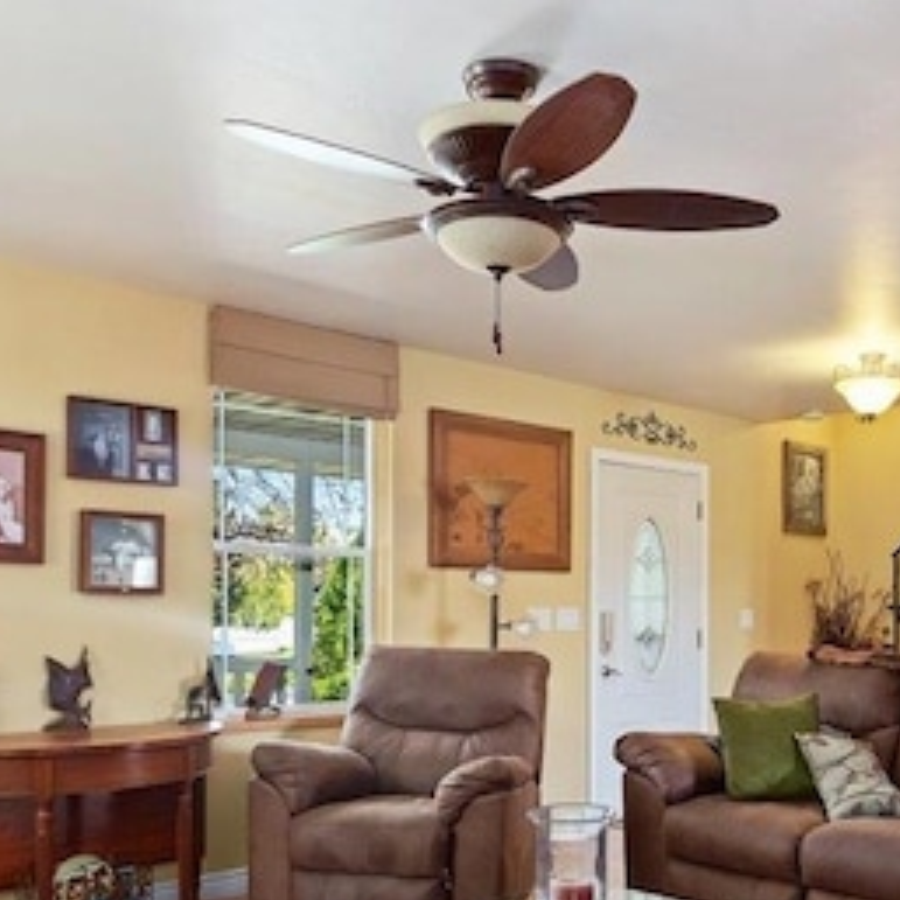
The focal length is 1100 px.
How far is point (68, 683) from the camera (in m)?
3.965
